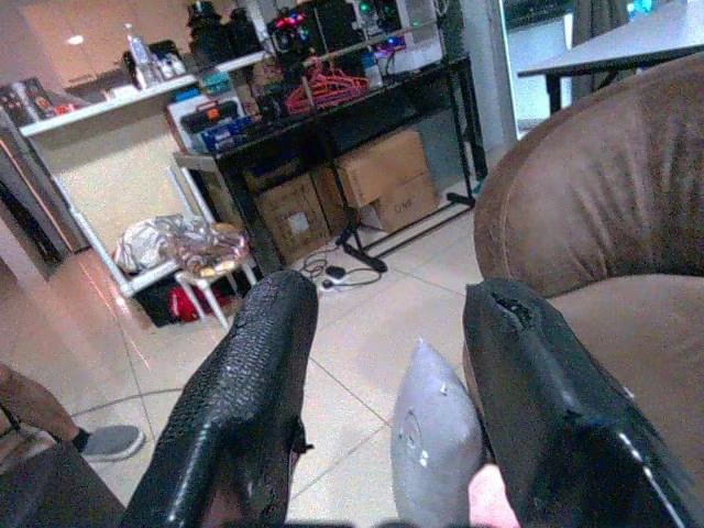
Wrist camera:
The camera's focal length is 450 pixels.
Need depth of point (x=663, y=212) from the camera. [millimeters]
793 mm.
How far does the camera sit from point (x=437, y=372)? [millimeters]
793 mm.
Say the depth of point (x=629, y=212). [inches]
32.2 in.
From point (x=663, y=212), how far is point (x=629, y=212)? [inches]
2.1 in.
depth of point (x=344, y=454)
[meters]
1.179 m.
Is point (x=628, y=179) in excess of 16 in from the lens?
Yes.
